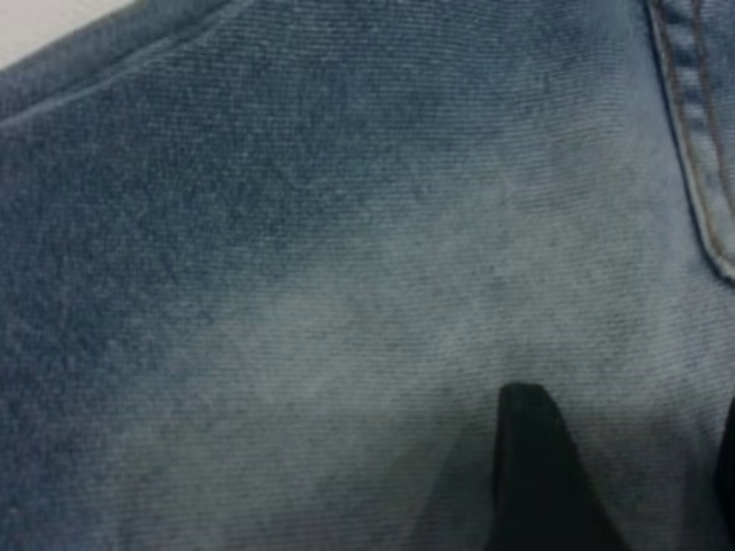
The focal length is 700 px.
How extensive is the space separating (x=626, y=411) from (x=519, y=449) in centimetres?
4.5

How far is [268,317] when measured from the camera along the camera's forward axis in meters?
0.135

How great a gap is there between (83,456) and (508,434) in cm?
7.3

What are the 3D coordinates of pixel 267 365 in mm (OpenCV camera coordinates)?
(-20, 15, 133)

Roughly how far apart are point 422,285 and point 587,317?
34mm

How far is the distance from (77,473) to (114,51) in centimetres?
8.2

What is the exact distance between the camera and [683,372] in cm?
14.0

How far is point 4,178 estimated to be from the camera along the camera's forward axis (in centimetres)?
13.4

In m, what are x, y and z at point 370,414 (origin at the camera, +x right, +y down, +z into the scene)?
(-0.001, 0.025, 0.133)

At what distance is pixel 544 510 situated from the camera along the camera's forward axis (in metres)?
0.086

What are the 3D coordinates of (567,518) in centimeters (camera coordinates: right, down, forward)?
(2.3, 2.8, 8.4)

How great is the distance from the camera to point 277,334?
5.30 inches

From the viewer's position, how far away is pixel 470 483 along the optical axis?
0.134 m

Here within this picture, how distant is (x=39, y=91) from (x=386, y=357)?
8.5cm

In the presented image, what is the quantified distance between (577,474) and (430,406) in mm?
43

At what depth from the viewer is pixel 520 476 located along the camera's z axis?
0.094m

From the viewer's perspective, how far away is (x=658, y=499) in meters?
0.133

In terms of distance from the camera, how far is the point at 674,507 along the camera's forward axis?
0.437 feet
